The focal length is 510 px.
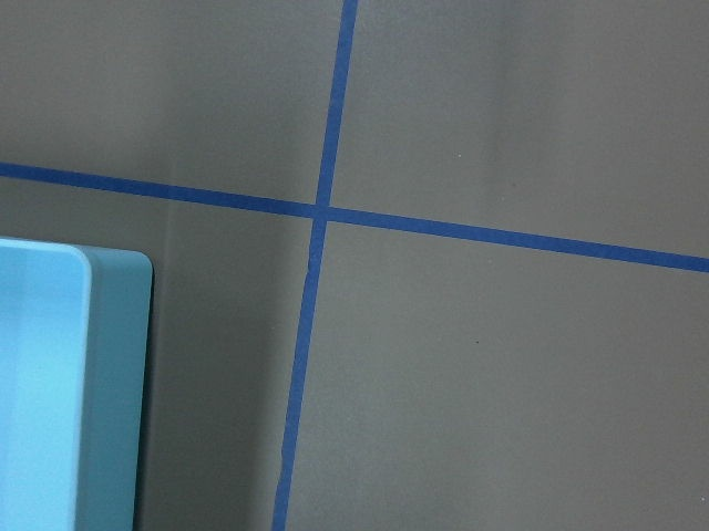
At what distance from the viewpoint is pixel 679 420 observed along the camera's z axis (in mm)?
382

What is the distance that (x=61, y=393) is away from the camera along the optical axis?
379mm

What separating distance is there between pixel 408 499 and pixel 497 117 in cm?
29.2

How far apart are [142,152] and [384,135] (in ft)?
0.583

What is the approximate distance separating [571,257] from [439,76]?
163 mm

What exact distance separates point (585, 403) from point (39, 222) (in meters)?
0.428

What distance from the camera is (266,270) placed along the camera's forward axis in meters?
0.378

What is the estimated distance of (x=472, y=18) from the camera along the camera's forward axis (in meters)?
0.365

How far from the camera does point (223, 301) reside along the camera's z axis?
38.0 cm

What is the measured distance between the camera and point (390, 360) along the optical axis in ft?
1.251

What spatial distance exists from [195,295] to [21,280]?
0.128m

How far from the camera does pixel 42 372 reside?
0.379 m

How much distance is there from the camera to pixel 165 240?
37.7 cm

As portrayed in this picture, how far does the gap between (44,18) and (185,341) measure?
25.7 cm

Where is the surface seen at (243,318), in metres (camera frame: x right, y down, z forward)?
(-0.083, 0.040, 0.380)

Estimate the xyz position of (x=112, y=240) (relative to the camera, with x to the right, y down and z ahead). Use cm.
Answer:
(-17.9, -1.7, 37.8)

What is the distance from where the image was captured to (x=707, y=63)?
1.198 feet

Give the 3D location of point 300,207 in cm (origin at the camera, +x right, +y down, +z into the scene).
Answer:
(-4.0, -4.1, 37.5)
